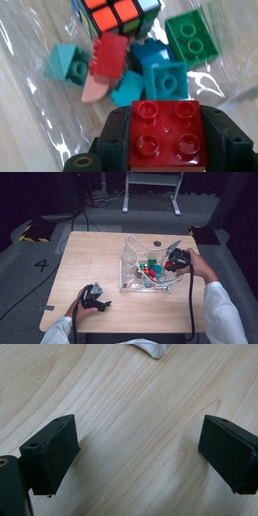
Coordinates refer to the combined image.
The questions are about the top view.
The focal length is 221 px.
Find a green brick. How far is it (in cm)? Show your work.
Location: (193, 38)
Endpoints: (181, 14), (199, 64)
Span in pixels = √((199 − 181)² + (64 − 14)²) = 53 px
Real span ≈ 4.7 cm
Distance = focal length × real span ÷ span in pixels = 221 × 4.7 ÷ 53 = 19.6 cm
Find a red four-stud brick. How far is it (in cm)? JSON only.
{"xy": [165, 139], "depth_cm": 8.7}
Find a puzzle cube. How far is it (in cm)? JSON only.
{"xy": [113, 6], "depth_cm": 16.5}
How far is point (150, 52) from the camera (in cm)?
19.9
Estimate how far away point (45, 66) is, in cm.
20.5
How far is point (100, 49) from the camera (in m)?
0.15
